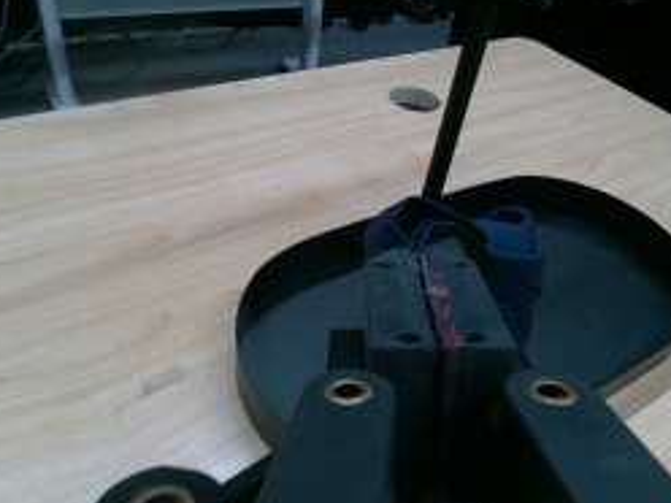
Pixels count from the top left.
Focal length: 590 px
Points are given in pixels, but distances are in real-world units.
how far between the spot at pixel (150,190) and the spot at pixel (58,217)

5.9 centimeters

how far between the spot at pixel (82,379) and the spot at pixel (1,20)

176.3 centimeters

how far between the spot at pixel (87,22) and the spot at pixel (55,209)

176.0 centimeters

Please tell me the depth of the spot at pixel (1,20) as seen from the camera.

168.0 centimeters

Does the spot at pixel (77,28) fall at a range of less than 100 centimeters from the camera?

nope

